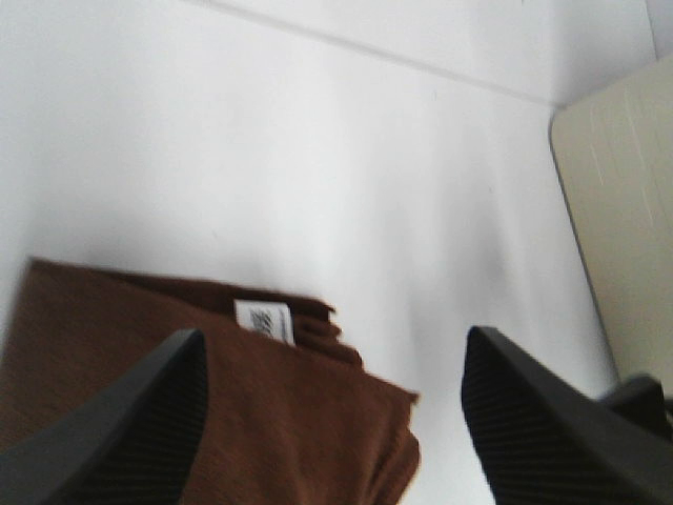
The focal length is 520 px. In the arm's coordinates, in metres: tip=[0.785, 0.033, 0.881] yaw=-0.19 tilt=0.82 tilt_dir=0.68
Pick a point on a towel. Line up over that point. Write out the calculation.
Towel: at (302, 428)
Where the gripper would land: (144, 355)
Gap right in the image ≈ 0.057 m
Gap up in the image ≈ -0.030 m
Image right, in the arm's axes = (cos(yaw), sin(yaw)) = (cos(-0.19), sin(-0.19)) = (0.982, -0.189)
Image up, in the arm's axes = (-sin(yaw), cos(yaw)) = (0.189, 0.982)
Move = gap right · image right + gap up · image up = 0.057 · (0.982, -0.189) + (-0.030) · (0.189, 0.982) = (0.050, -0.040) m
Goal = tip + move = (0.785, 0.033) + (0.050, -0.040) = (0.835, -0.007) m
Length of the move = √(0.050² + (-0.040)²) = 0.064 m
Lined up before the move (within 0.02 m)? 0.064 ≥ 0.02, so no
